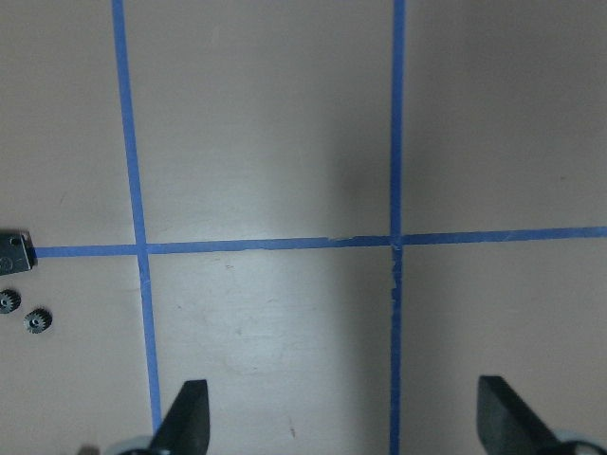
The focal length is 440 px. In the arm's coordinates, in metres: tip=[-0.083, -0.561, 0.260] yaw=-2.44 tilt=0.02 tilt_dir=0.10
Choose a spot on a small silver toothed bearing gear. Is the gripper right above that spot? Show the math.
Small silver toothed bearing gear: at (39, 319)
Where the gripper would land: (325, 261)
Error right in the picture ≈ -0.275 m
Error up in the picture ≈ -0.049 m
Picture right, in the arm's axes = (cos(yaw), sin(yaw)) = (cos(-2.44), sin(-2.44)) = (-0.764, -0.645)
Picture up, in the arm's axes = (-sin(yaw), cos(yaw)) = (0.645, -0.764)
Move = error right · picture right + error up · picture up = -0.275 · (-0.764, -0.645) + (-0.049) · (0.645, -0.764) = (0.178, 0.215) m
Goal = tip + move = (-0.083, -0.561) + (0.178, 0.215) = (0.095, -0.346) m
Distance to move = √(0.178² + 0.215²) = 0.279 m
Lined up (within 0.02 m)? 0.279 ≥ 0.02, so no
